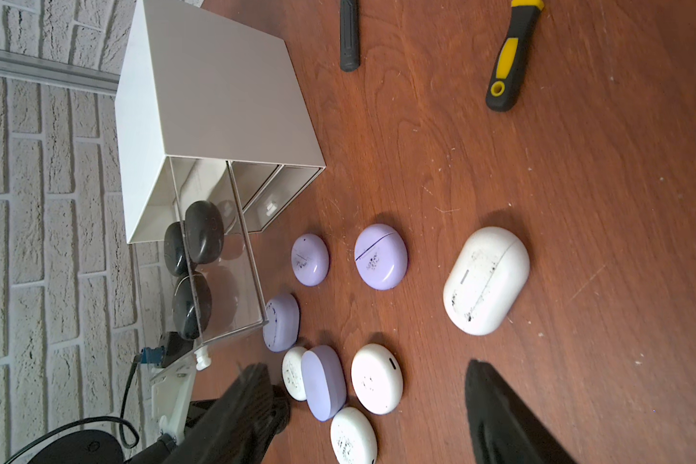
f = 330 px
the oval white case at (351, 428) left/right of gripper: Left.
the oval white case at (351, 428) distance along gripper axis: 105mm.
